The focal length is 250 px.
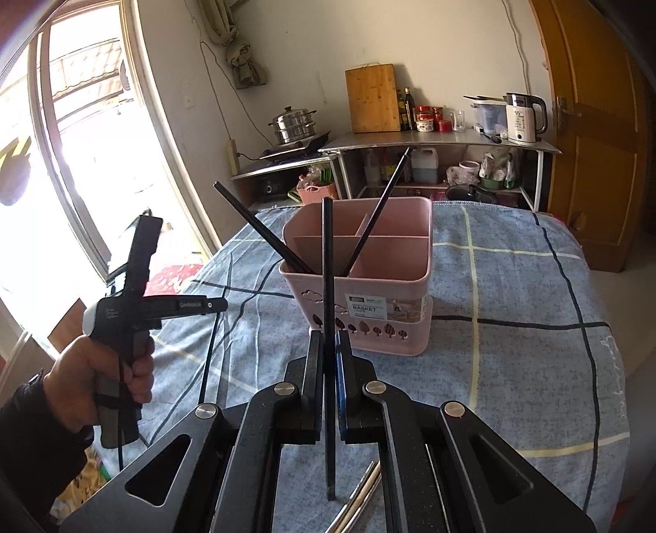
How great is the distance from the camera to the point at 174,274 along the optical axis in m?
2.11

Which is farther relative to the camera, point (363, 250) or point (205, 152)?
point (205, 152)

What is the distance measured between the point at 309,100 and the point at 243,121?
0.47 meters

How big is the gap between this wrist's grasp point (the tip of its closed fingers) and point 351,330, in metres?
0.15

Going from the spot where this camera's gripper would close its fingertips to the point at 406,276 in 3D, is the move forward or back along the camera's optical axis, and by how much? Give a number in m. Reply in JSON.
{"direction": "forward", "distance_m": 0.114}

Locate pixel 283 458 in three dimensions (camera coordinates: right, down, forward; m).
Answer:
(-0.042, 0.180, 0.197)

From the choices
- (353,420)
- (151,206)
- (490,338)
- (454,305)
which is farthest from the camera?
(151,206)

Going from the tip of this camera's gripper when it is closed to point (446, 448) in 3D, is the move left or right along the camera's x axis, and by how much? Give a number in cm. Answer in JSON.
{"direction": "right", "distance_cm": 3.3}

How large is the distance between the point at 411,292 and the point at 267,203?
1541 mm

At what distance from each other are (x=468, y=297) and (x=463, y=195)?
106.5 cm

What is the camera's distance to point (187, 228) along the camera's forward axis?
1480mm

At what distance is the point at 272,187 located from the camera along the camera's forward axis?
1.55 meters

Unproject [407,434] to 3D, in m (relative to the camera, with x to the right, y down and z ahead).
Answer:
(0.022, 0.042, 0.055)

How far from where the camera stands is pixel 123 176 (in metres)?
2.19

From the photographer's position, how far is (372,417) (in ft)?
0.22

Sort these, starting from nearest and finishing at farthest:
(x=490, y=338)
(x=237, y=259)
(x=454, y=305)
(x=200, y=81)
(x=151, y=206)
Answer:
(x=490, y=338), (x=454, y=305), (x=237, y=259), (x=200, y=81), (x=151, y=206)

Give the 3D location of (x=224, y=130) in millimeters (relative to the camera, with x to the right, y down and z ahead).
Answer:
(-651, -923, 1317)

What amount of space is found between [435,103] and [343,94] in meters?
0.57

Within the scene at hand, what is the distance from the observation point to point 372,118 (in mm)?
1293

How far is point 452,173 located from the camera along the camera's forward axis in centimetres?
125.1

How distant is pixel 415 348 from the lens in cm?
25.6

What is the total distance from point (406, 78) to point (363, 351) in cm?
154.6

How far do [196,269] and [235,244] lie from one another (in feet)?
5.71

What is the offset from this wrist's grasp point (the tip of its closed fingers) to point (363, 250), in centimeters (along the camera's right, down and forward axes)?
(3.6, -6.1, 11.8)

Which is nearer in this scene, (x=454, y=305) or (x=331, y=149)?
(x=454, y=305)

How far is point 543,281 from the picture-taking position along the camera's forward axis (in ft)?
0.86

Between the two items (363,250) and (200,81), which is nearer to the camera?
(363,250)
